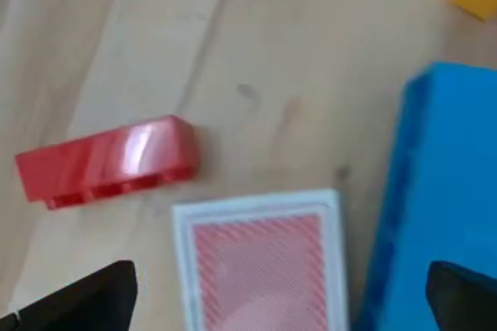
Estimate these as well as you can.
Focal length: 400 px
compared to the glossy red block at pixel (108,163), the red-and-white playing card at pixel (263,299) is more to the right in this shot.
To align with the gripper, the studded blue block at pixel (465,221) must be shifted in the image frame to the left.
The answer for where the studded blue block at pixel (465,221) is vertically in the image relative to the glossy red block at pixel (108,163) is down.
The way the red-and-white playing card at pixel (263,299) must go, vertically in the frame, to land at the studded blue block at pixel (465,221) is up.
